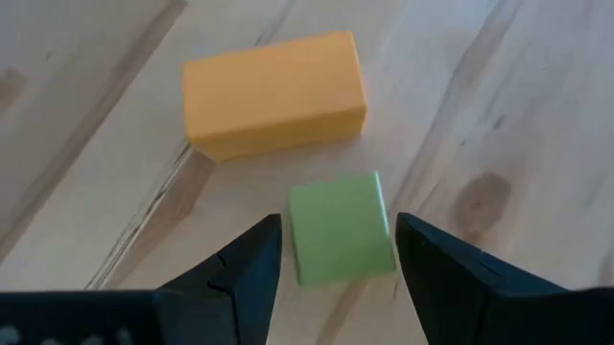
Grasp planning: width of the small light-green foam cube seen at (342, 228)?
(1) 0.015 m (2) 0.061 m (3) 0.030 m
Answer: 3
Let me check the distance from the small light-green foam cube seen at (342, 228) to the orange foam bar seen at (275, 93).
(1) 0.049 m (2) 0.095 m (3) 0.025 m (4) 0.186 m
Answer: 1
The orange foam bar seen at (275, 93) — depth?
(1) 0.103 m (2) 0.039 m (3) 0.064 m
Answer: 1
What's the z-distance of the small light-green foam cube seen at (342, 228) from the camera?
(1) 0.095 m (2) 0.058 m
Answer: 1
